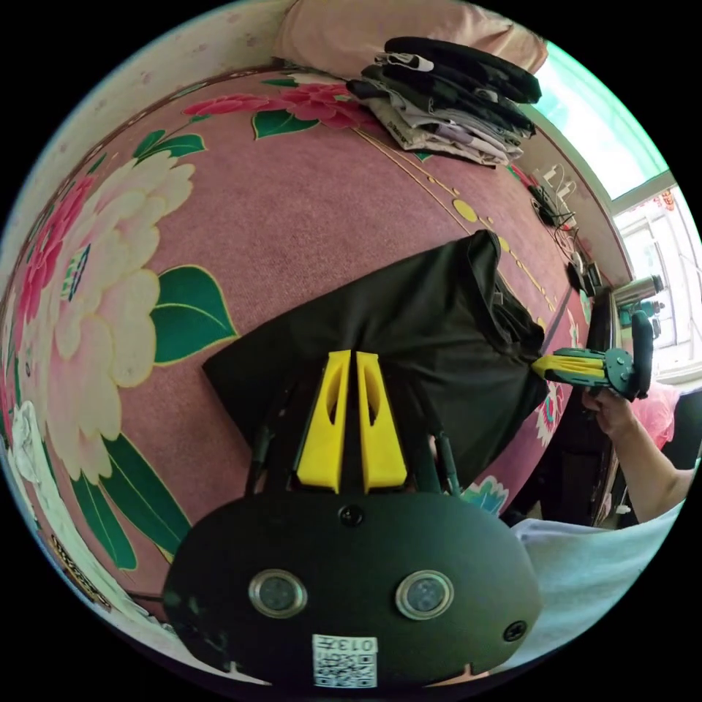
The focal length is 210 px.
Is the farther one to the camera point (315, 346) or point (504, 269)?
point (504, 269)

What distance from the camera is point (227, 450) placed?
15.2 cm

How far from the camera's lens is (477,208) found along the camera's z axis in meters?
0.288

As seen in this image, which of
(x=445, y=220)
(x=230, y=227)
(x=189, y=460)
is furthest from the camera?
(x=445, y=220)

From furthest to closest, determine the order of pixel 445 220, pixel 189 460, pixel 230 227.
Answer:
pixel 445 220
pixel 230 227
pixel 189 460

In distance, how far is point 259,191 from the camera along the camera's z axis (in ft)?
0.646

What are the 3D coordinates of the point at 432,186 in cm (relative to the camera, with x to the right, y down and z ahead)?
(13.9, -29.3, 26.8)

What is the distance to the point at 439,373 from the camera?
19.4 cm

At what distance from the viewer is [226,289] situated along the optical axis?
6.82 inches

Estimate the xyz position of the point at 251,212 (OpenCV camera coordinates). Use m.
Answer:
(-0.121, -0.171, 0.191)

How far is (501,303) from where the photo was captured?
22.9 centimetres

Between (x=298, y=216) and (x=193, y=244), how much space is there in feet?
0.420

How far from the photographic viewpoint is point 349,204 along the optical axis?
0.222 m

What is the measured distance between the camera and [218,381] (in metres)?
0.155

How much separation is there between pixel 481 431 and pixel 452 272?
0.645 feet

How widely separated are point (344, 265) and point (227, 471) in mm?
235

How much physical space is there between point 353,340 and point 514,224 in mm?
480

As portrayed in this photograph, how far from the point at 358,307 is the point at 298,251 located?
90 millimetres

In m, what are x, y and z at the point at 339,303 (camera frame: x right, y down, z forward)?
(-0.012, -0.050, 0.188)

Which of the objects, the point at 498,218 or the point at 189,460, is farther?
the point at 498,218

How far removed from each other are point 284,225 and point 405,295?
0.157 metres

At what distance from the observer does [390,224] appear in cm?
23.1
